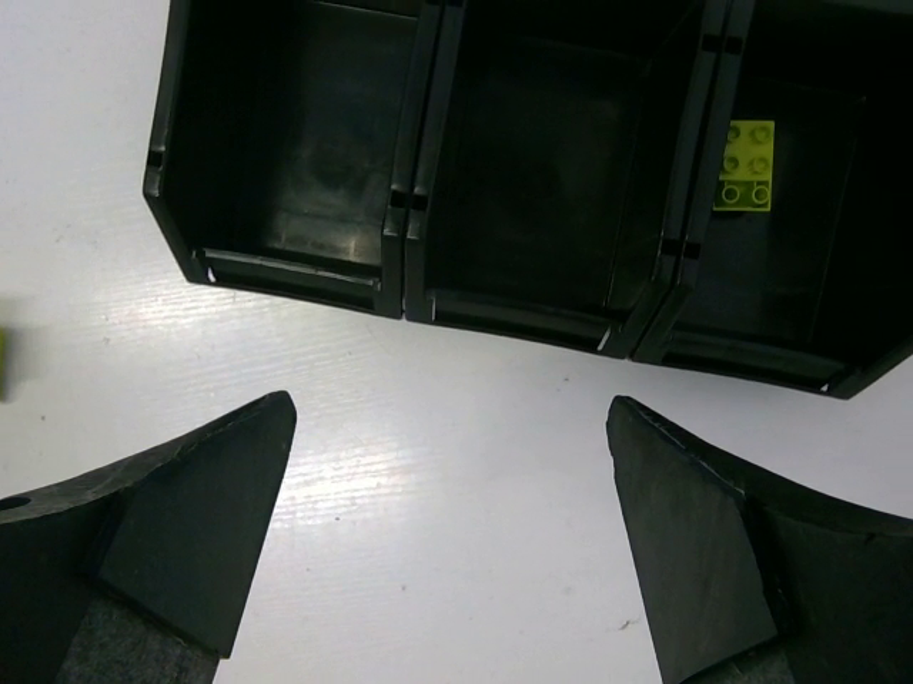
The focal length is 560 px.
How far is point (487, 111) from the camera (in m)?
0.318
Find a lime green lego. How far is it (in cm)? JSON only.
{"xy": [746, 177], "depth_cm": 29.5}
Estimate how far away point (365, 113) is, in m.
0.320
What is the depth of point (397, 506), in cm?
33.8
